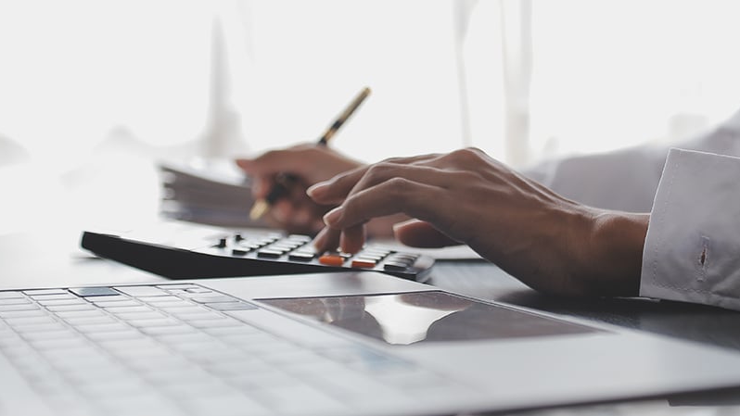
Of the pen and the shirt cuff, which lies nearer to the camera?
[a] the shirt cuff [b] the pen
[a] the shirt cuff
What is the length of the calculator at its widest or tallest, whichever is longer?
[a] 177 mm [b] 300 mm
[a] 177 mm
